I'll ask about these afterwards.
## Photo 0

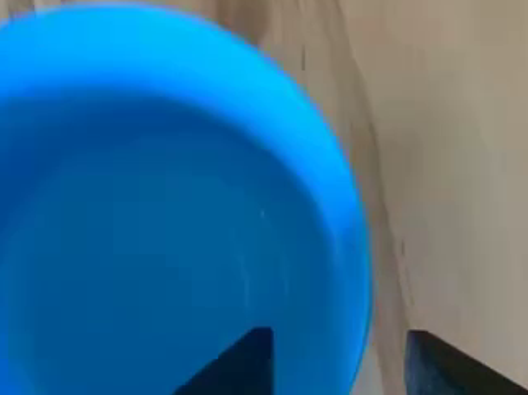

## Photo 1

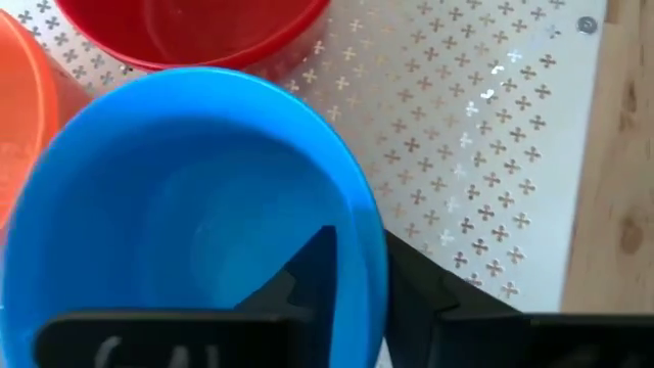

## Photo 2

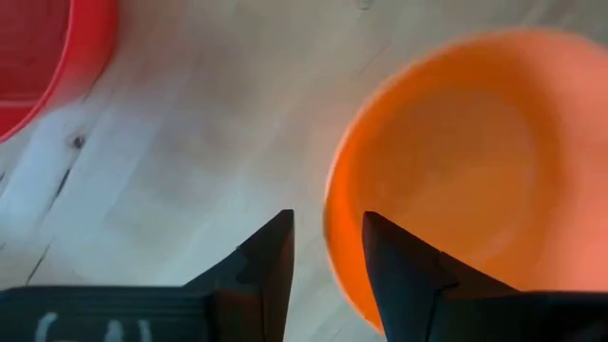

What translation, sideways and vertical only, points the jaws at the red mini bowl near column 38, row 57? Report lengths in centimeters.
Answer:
The move is 12.3 centimeters left and 5.8 centimeters up.
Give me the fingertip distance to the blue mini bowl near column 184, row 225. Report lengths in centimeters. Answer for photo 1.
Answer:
My estimate: 7.0 centimeters.
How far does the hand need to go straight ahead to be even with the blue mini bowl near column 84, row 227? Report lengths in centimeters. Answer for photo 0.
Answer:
Something like 4.2 centimeters.
